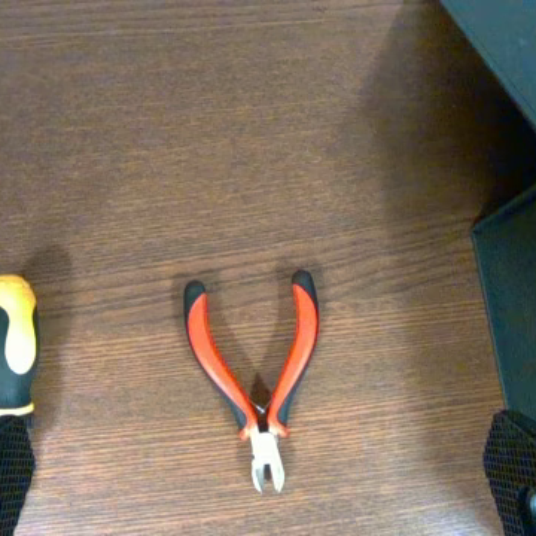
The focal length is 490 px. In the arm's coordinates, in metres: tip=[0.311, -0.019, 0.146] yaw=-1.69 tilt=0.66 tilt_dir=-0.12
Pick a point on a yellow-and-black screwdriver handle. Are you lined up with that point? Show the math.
Yellow-and-black screwdriver handle: pixel (3, 346)
Where the gripper would land if lowered straight down: (257, 398)
Offset right in the picture: about -0.118 m
Offset up in the picture: about 0.023 m
Picture right, in the arm's axes = (cos(yaw), sin(yaw)) = (cos(-1.69), sin(-1.69)) = (-0.119, -0.993)
Picture up, in the arm's axes = (-sin(yaw), cos(yaw)) = (0.993, -0.119)
Move = offset right * picture right + offset up * picture up = -0.118 * (-0.119, -0.993) + 0.023 * (0.993, -0.119) = (0.037, 0.114) m
Target = tip + move = (0.311, -0.019) + (0.037, 0.114) = (0.348, 0.095) m
Distance to move = sqrt(0.037^2 + 0.114^2) = 0.120 m
Lined up (within 0.02 m)? 0.120 >= 0.02, so no
